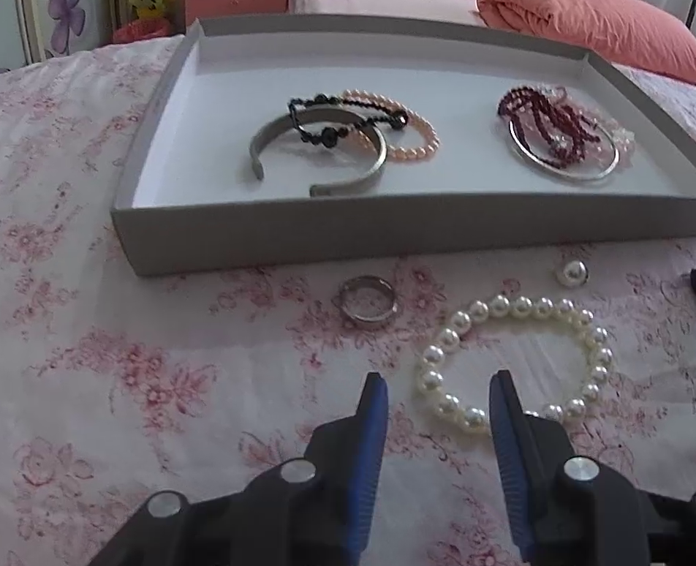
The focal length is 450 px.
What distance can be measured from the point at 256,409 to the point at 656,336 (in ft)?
0.55

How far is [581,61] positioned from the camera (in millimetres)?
319

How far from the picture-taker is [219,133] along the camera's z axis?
23.2 centimetres

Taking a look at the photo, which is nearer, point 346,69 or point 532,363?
point 532,363

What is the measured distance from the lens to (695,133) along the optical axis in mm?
307

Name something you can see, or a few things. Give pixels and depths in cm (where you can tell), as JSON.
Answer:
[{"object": "white pearl bracelet", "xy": [518, 305]}, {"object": "tray", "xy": [427, 230], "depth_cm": 17.1}, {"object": "silver ring", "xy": [368, 300]}]

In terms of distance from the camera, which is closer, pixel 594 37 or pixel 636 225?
pixel 636 225

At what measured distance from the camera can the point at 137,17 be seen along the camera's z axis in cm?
160.5

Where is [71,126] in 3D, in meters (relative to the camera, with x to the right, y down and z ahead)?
(-0.186, -0.097, 0.240)

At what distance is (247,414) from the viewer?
0.452 ft

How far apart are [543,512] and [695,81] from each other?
157.8 centimetres

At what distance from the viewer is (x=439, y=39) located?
0.30 m

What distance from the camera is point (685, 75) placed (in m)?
0.99

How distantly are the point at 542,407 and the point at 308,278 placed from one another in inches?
3.90

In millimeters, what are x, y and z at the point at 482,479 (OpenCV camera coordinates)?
(40, 62, 126)

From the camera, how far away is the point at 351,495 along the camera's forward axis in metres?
0.07

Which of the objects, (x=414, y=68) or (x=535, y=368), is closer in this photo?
(x=535, y=368)
